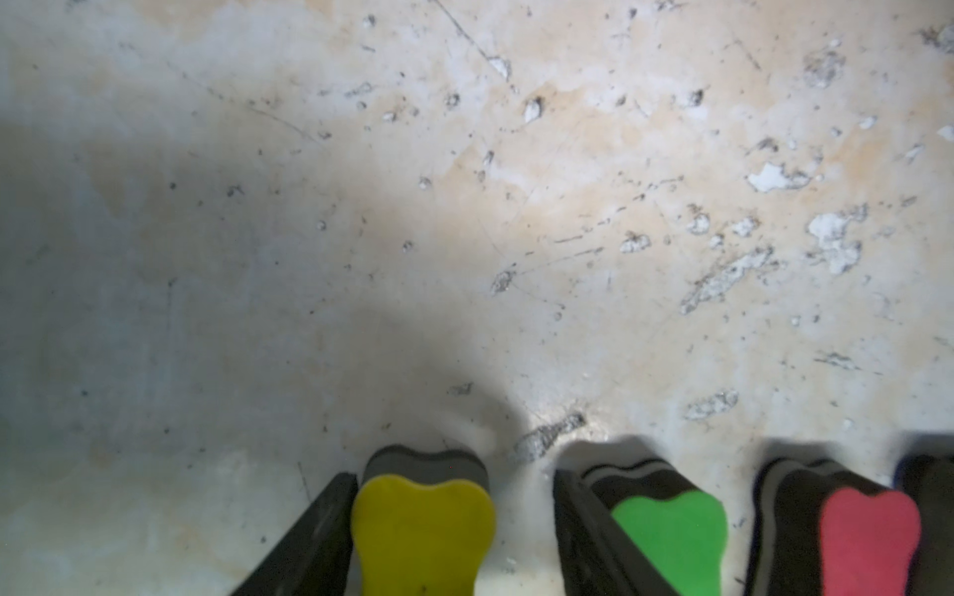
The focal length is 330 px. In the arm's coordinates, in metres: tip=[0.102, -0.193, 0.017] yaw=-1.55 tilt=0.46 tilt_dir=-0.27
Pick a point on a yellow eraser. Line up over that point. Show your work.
Yellow eraser: pixel (423, 527)
Going straight down, the gripper lands at: (461, 487)
Offset right in the image ≈ -0.011 m
Offset up in the image ≈ -0.002 m
Image right, in the arm's axes = (cos(yaw), sin(yaw)) = (cos(-1.55), sin(-1.55)) = (0.021, -1.000)
Image up, in the arm's axes = (-sin(yaw), cos(yaw)) = (1.000, 0.021)
Move = offset right × image right + offset up × image up = -0.011 × (0.021, -1.000) + (-0.002) × (1.000, 0.021) = (-0.002, 0.011) m
Target = tip + move = (0.102, -0.193) + (-0.002, 0.011) = (0.100, -0.182) m
Distance to move = √((-0.002)² + 0.011²) = 0.011 m
Lined up before the move (within 0.02 m)? 0.011 < 0.02, so yes
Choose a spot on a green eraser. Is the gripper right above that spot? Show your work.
Green eraser: pixel (672, 532)
Going straight down, the gripper lands at: (461, 487)
Offset right in the image ≈ 0.060 m
Offset up in the image ≈ -0.012 m
Image right, in the arm's axes = (cos(yaw), sin(yaw)) = (cos(-1.55), sin(-1.55)) = (0.021, -1.000)
Image up, in the arm's axes = (-sin(yaw), cos(yaw)) = (1.000, 0.021)
Move = offset right × image right + offset up × image up = 0.060 × (0.021, -1.000) + (-0.012) × (1.000, 0.021) = (-0.011, -0.060) m
Target = tip + move = (0.102, -0.193) + (-0.011, -0.060) = (0.091, -0.253) m
Distance to move = √((-0.011)² + (-0.060)²) = 0.061 m
Lined up (within 0.02 m)? 0.061 ≥ 0.02, so no
